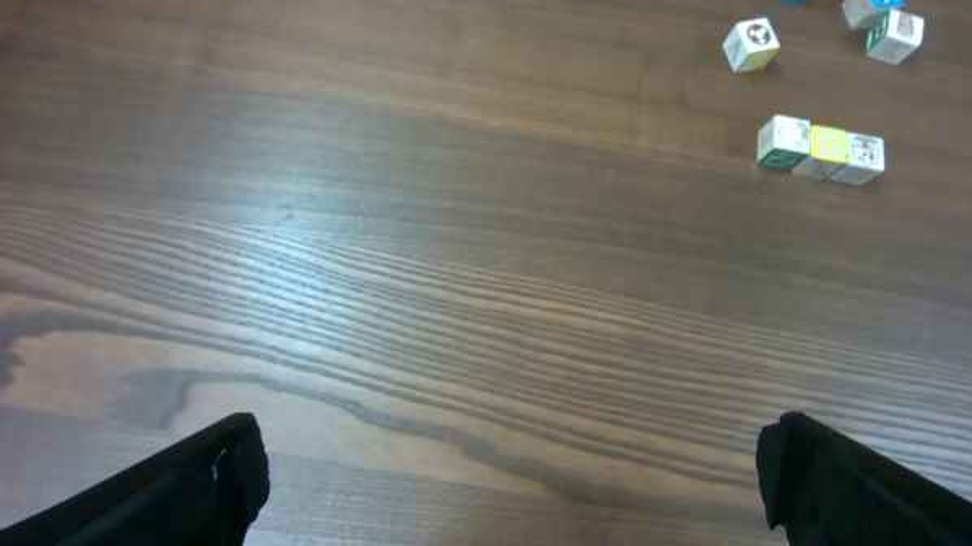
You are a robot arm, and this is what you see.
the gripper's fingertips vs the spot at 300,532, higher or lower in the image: higher
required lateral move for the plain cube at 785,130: right
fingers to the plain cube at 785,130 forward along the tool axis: 34.8 centimeters
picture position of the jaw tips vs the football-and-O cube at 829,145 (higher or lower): lower
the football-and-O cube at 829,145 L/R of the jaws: right
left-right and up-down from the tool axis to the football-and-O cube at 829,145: right 24.4 centimeters, down 3.2 centimeters
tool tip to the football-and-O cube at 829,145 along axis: 34.1 centimeters
